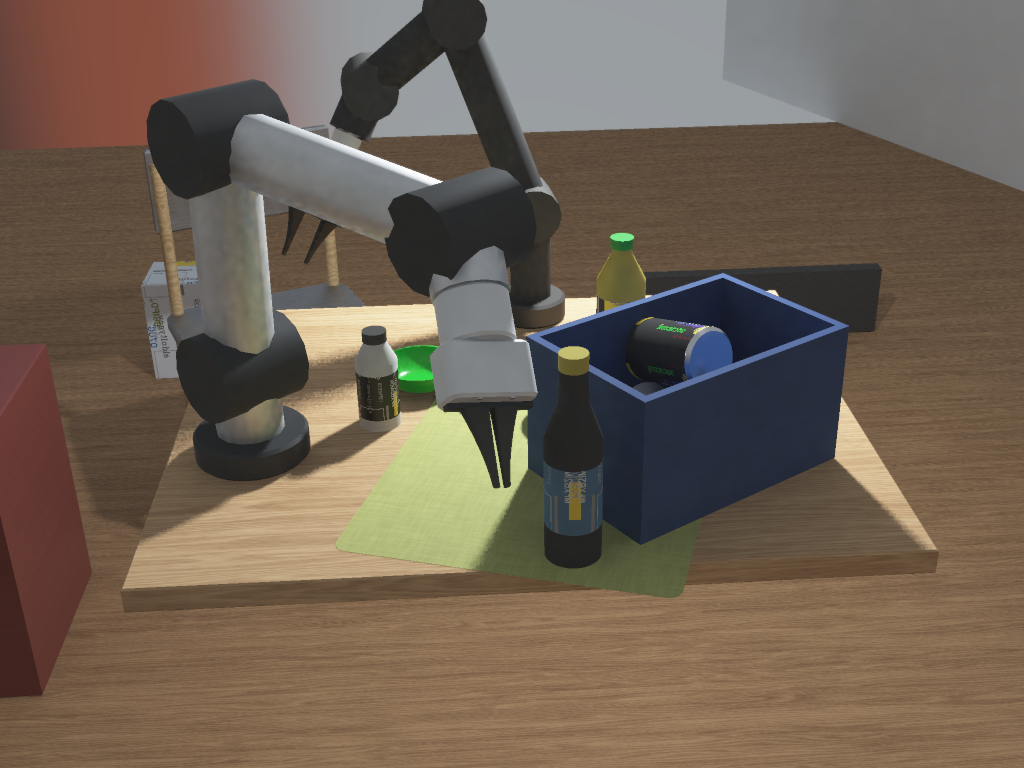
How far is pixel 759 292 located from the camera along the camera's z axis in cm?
151.3

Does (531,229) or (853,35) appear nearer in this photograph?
(531,229)

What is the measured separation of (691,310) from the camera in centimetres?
154.4

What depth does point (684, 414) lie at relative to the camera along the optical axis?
4.302 feet

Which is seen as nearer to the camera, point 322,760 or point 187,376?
point 187,376

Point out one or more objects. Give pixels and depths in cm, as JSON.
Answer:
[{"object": "bottle", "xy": [573, 469], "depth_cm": 125.7}]

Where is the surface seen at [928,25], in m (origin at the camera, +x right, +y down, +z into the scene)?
(1.743, -1.500, 5.342)

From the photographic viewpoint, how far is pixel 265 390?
1454 millimetres

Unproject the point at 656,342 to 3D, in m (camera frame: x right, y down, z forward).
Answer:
(0.163, -0.047, 1.438)

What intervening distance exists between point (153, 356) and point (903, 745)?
232.5cm

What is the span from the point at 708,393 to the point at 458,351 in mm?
283

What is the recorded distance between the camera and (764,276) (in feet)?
12.47

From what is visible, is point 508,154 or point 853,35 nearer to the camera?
point 508,154

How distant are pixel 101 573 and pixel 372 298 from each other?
1605mm

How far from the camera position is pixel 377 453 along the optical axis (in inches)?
60.22

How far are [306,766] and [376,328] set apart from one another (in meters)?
1.08

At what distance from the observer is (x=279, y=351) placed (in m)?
1.46

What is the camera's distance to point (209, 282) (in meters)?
1.39
